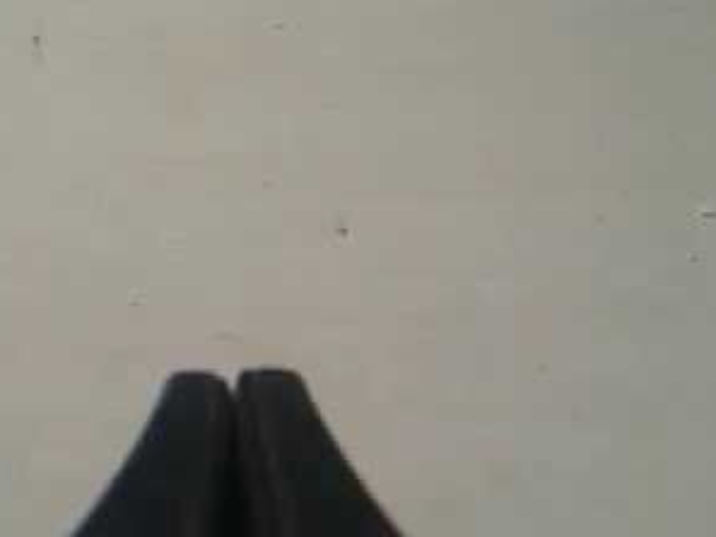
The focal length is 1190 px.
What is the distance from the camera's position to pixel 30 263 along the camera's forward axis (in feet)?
1.32

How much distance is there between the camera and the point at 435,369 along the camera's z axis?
377mm

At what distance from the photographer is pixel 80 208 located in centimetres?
42.6

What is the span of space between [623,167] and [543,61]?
0.08 m

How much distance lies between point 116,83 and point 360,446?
217 millimetres

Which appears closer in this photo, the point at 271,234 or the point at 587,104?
the point at 271,234

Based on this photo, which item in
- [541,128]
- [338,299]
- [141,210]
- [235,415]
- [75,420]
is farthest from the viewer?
[541,128]

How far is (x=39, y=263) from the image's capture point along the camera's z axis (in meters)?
0.40

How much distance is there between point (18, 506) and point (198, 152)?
17.4 cm

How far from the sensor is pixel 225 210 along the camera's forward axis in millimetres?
432

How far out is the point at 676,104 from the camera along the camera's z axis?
502 millimetres

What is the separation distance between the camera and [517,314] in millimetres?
399

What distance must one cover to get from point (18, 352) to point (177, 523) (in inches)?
11.73

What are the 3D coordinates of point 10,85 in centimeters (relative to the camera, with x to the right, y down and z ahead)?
(-14.7, -7.7, 48.7)

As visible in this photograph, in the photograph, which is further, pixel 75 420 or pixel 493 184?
pixel 493 184

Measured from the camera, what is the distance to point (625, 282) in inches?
16.30

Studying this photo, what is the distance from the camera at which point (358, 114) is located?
48.5 cm

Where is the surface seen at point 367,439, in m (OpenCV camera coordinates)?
(0.002, 0.049, 0.354)

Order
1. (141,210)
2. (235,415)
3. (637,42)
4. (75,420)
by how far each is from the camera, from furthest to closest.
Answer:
(637,42), (141,210), (75,420), (235,415)

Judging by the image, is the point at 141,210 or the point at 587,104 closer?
the point at 141,210

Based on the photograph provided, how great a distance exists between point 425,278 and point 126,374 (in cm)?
10.7

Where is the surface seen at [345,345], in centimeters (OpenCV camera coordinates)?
(-0.4, 2.4, 38.2)

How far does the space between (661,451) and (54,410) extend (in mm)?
176
